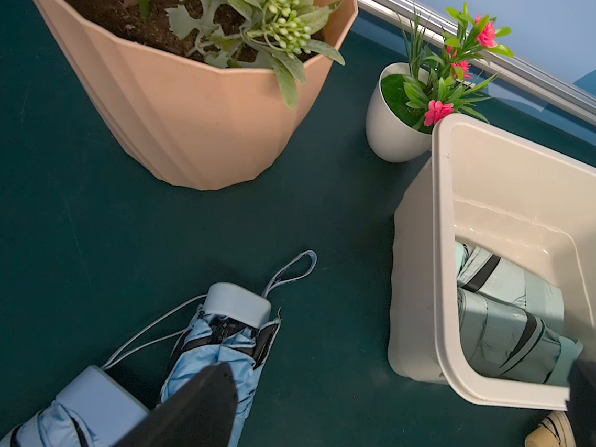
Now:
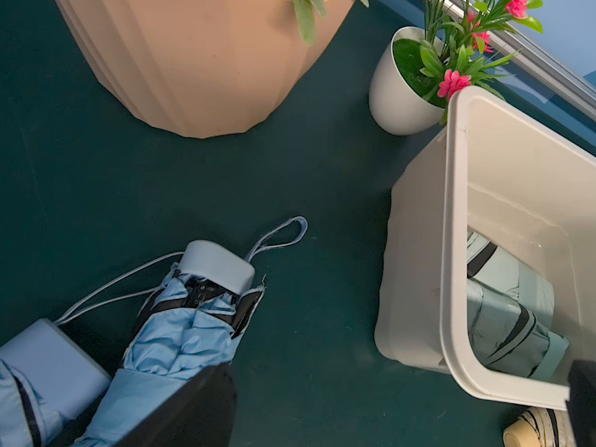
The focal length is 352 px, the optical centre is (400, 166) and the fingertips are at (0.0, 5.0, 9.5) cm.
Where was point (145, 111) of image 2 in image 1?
[165, 173]
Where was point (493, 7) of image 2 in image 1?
[464, 41]
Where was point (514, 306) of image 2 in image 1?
[520, 315]
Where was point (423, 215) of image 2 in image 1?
[419, 237]
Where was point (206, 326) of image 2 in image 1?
[230, 359]
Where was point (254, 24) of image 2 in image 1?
[246, 95]
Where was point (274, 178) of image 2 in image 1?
[283, 218]
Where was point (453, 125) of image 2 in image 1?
[436, 152]
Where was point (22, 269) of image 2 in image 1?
[72, 323]
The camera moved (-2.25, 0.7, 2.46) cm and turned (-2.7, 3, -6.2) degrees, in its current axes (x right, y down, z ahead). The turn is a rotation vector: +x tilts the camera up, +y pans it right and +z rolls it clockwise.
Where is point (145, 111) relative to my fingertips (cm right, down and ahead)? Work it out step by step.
In image 1: (165, 173)
Lens distortion: small, but non-square pixels can throw off triangulation
Depth by eye ≈ 25.0 cm
Right of the camera ≈ -18.1 cm
Down from the camera ≈ -3.7 cm
Offset = (right, down, depth) - fingertips = (-18.1, -3.7, 25.0) - (0.0, 5.0, 9.5) = (-18.1, -8.7, 15.5) cm
Is that point where the fingertips would close? no
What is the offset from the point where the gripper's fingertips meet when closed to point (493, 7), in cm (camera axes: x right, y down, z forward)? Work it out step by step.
In image 1: (464, 41)
Lens distortion: small
Corrected for the turn = (464, 41) rotated by (2.7, -3, 6.2) degrees = (460, 30)
Shift in x = 460 - 493 = -33 px
Pixels from centre = 460 - 400 = 60 px
Depth = (focal length * move right - pixels from centre * move ahead) / shift = (352 * (-2.25) - 60 * 2.46) / (-33) = (-792 - 147.6) / (-33) = -939.6 / (-33) = 28.5 cm
Right of the camera ≈ 7.5 cm
Down from the camera ≈ -12.1 cm
Offset = (right, down, depth) - fingertips = (7.5, -12.1, 28.5) - (0.0, 5.0, 9.5) = (7.5, -17.1, 19.0) cm
Is that point where the fingertips would close? no
